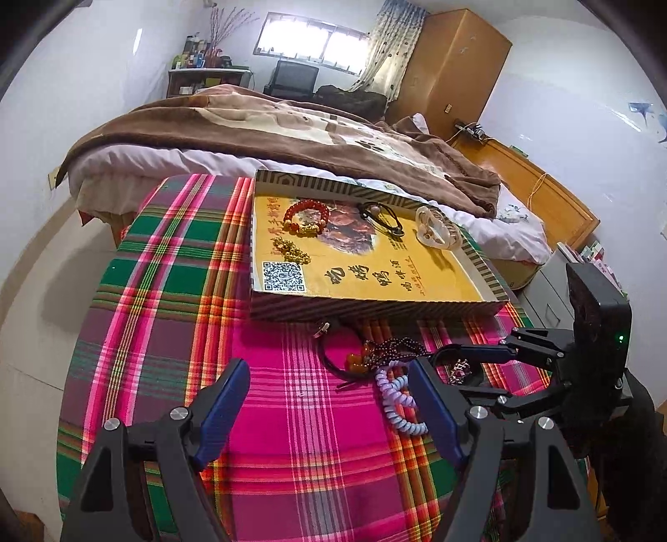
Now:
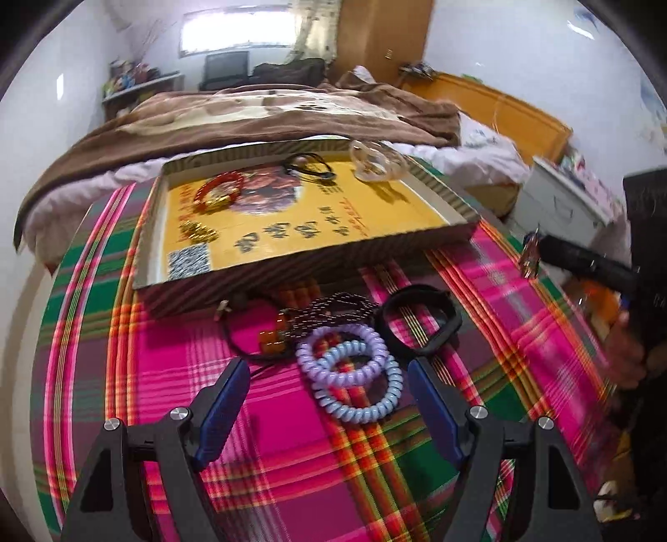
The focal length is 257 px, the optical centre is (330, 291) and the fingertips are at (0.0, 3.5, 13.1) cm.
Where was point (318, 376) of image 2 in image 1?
[393, 395]
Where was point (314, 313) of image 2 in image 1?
[390, 349]
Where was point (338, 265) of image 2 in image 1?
[404, 316]
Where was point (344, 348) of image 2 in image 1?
[407, 379]
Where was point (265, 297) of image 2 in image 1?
[351, 327]
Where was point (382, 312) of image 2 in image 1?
[435, 358]
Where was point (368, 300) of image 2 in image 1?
[423, 348]
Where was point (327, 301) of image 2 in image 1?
[398, 342]
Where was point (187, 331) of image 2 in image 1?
[283, 338]
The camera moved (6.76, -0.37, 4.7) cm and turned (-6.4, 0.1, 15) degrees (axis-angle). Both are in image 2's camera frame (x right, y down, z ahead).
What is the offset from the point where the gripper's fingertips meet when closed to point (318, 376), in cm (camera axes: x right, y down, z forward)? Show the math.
Match in image 1: (393, 395)
Lens distortion: too large to triangulate
Depth by eye ≈ 13.2 cm
Right of the camera = (x − centre x) × depth ÷ focal length = (318 − 330) × 13.2 ÷ 257 = -0.6 cm
Down from the camera = (y − centre y) × depth ÷ focal length = (376 − 291) × 13.2 ÷ 257 = 4.4 cm
From the fingertips = (right, down, depth) − fingertips = (-0.6, 4.4, 13.2) − (0.0, 3.5, 13.1) = (-0.6, 0.9, 0.1) cm
If I closed now, would that point be between the fingertips? maybe
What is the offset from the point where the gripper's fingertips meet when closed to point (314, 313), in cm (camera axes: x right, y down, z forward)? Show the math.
Match in image 1: (390, 349)
Lens distortion: small
With the camera's turn undone = (390, 349) rotated by (6.4, -0.1, -15) degrees = (398, 303)
Shift in x = 398 − 314 = 84 px
Pixels from centre = 398 − 330 = 68 px
Depth = (focal length × move right − pixels from centre × move ahead) ÷ shift = (257 × 6.76 − 68 × 4.7) ÷ 84 = (1737.32 − 319.6) ÷ 84 = 1417.72 ÷ 84 = 16.9 cm
Right of the camera = (x − centre x) × depth ÷ focal length = (314 − 330) × 16.9 ÷ 257 = -1.1 cm
Down from the camera = (y − centre y) × depth ÷ focal length = (313 − 291) × 16.9 ÷ 257 = 1.4 cm
From the fingertips = (right, down, depth) − fingertips = (-1.1, 1.4, 16.9) − (0.0, 3.5, 13.1) = (-1.1, -2.1, 3.8) cm
If I closed now, would that point be between the fingertips? no
